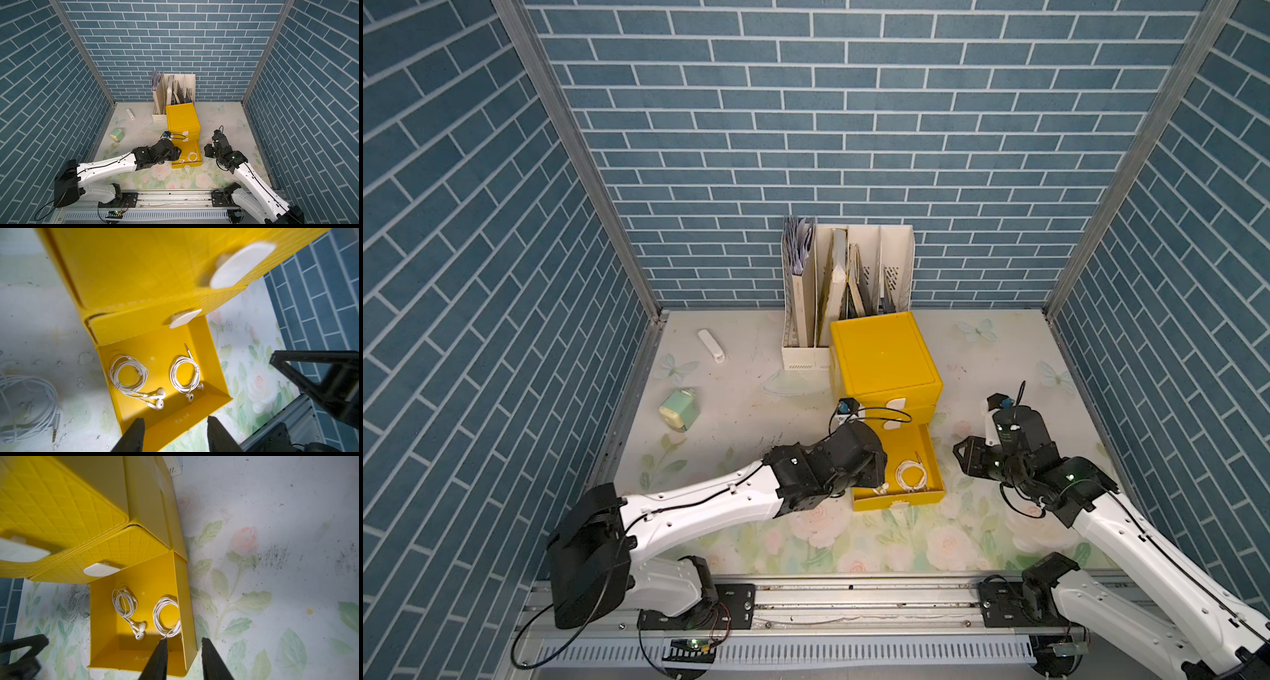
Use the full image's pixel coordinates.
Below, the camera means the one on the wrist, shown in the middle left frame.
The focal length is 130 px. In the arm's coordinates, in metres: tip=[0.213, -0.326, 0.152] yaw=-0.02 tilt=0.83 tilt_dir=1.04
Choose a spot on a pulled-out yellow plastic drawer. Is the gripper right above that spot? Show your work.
Pulled-out yellow plastic drawer: at (213, 363)
Going straight down, the gripper lands at: (138, 397)
Error right in the image ≈ 0.129 m
Error up in the image ≈ 0.055 m
Image right, in the arm's axes = (cos(yaw), sin(yaw)) = (cos(-0.02), sin(-0.02)) = (1.000, -0.020)
Image up, in the arm's axes = (-sin(yaw), cos(yaw)) = (0.020, 1.000)
Move = error right × image right + error up × image up = 0.129 × (1.000, -0.020) + 0.055 × (0.020, 1.000) = (0.130, 0.052) m
New position = tip + move = (0.213, -0.326) + (0.130, 0.052) = (0.343, -0.274) m
Distance to move = √(0.130² + 0.052²) = 0.140 m
Lined up (within 0.02 m)? 0.140 ≥ 0.02, so no
